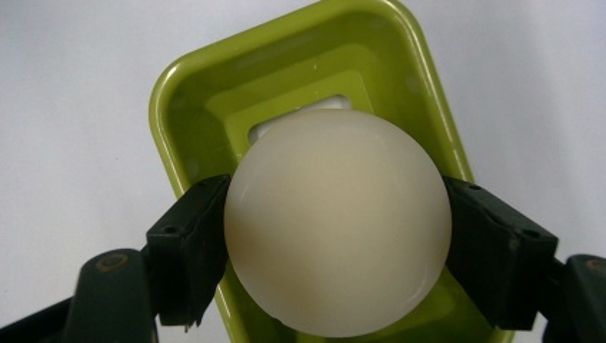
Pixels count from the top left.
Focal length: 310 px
pixel (289, 239) depth from viewpoint (centimetres): 7.6
pixel (106, 55) or pixel (385, 209) farther away: pixel (106, 55)
distance camera to pixel (558, 190) (centimetres): 12.9
dist pixel (558, 190) to pixel (289, 239) (centimetres): 12.2
pixel (23, 177) depth value (centimetres): 14.2
